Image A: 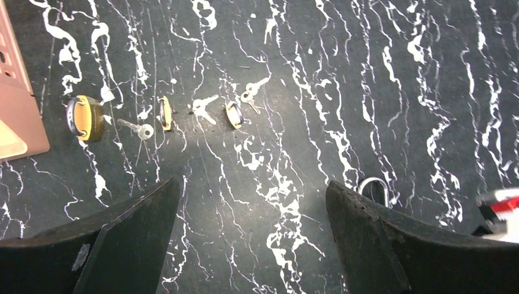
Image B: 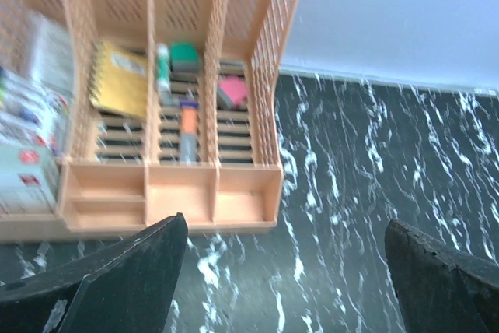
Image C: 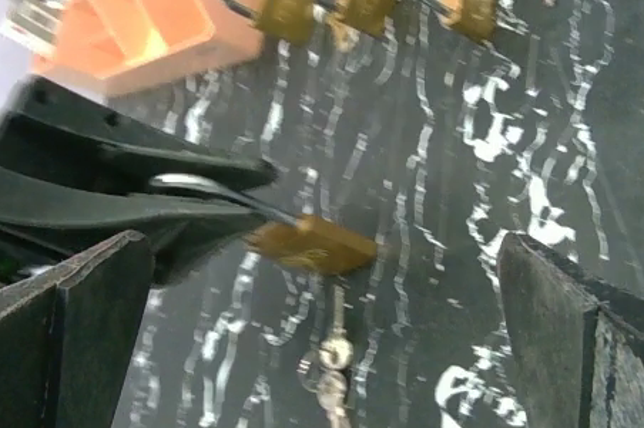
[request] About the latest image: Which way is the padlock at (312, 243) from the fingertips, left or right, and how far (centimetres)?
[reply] left 1.2
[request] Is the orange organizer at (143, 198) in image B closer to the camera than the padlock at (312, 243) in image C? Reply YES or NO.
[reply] NO
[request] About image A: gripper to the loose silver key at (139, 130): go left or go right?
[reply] left
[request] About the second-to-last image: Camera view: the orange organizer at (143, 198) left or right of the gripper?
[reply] left
